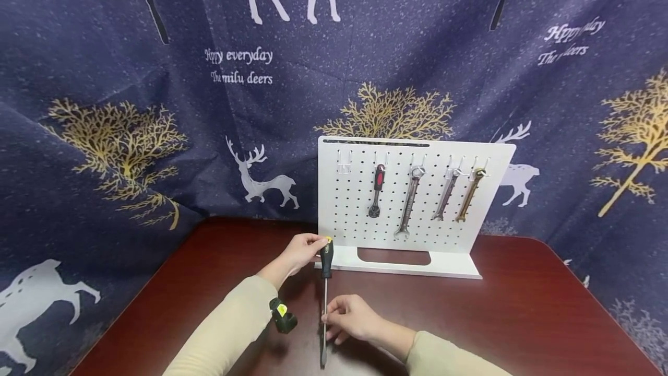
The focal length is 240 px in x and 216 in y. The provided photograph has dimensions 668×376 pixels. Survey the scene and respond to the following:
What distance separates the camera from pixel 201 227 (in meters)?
0.723

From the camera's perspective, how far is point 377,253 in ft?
2.175

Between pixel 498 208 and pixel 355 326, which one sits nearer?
pixel 355 326

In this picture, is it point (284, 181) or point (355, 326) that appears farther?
point (284, 181)

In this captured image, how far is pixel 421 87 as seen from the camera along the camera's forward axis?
1.566 ft

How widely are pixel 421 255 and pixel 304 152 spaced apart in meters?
0.421

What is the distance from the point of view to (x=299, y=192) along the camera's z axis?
64.1 centimetres

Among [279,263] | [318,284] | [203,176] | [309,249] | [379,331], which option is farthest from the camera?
[203,176]

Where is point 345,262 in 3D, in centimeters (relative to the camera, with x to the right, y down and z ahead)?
(2.5, 19.9, 59.2)

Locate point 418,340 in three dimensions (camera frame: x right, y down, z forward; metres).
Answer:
(0.121, 0.245, 0.355)

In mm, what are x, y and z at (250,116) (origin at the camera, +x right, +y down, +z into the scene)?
(-172, -161, 491)

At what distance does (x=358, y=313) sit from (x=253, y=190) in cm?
39.0

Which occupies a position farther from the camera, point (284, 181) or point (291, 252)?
point (284, 181)

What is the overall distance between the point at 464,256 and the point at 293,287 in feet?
1.447

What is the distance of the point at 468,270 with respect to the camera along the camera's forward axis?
593 mm

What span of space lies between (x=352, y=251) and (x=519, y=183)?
1.527ft

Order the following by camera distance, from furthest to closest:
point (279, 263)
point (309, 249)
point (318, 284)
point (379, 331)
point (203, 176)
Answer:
point (203, 176)
point (318, 284)
point (309, 249)
point (279, 263)
point (379, 331)

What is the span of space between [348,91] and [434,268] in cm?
49.1

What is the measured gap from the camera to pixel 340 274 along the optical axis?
0.582 meters

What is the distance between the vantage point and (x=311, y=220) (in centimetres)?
71.4

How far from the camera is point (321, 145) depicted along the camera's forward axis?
20.31 inches

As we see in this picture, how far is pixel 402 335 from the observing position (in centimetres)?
36.7

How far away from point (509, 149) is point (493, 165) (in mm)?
44
